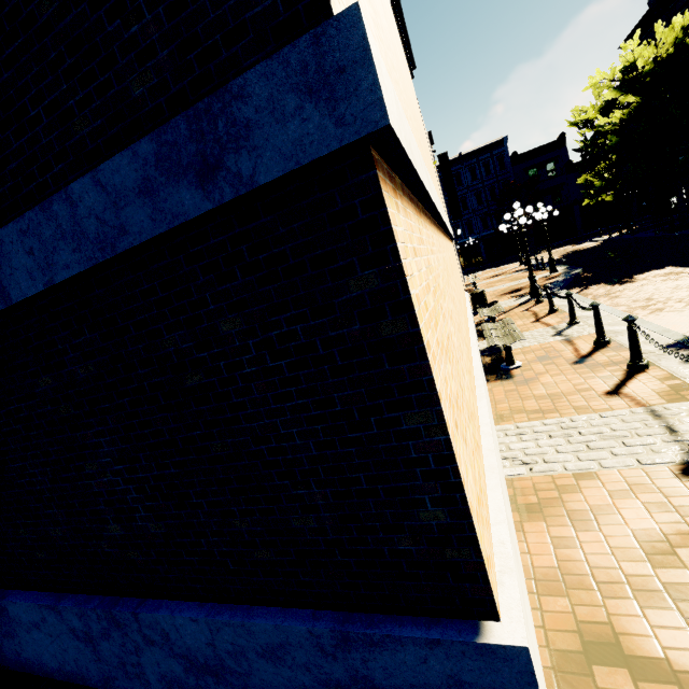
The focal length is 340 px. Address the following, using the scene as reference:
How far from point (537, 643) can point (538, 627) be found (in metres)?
0.12

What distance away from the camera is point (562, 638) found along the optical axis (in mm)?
2307

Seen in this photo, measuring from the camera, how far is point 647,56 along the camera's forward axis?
1845 cm

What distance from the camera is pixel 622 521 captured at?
3012 millimetres

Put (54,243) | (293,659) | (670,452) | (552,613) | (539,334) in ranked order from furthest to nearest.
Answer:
1. (539,334)
2. (670,452)
3. (552,613)
4. (293,659)
5. (54,243)

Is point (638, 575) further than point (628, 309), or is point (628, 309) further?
point (628, 309)

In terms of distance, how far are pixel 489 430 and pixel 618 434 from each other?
195 centimetres

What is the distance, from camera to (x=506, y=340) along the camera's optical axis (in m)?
7.29

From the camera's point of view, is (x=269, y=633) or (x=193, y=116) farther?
(x=269, y=633)

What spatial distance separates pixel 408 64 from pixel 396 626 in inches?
622

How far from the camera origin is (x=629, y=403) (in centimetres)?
470

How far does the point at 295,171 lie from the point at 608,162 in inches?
1415

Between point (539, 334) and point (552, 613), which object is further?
point (539, 334)

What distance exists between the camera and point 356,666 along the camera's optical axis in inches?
76.1

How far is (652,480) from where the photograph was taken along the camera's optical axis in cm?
333

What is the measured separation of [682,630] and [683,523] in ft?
3.25

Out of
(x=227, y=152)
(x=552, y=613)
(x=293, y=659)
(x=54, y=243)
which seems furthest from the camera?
(x=552, y=613)

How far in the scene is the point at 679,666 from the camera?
2002 mm

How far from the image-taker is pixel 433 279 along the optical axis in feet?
8.21

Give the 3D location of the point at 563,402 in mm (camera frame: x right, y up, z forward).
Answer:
(3341, -878, 5254)

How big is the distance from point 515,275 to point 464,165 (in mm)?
26328

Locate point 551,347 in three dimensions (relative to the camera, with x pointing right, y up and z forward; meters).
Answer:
(4.64, -0.06, 7.71)

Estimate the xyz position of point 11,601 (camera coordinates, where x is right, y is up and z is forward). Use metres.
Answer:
(-2.99, -2.31, 3.10)
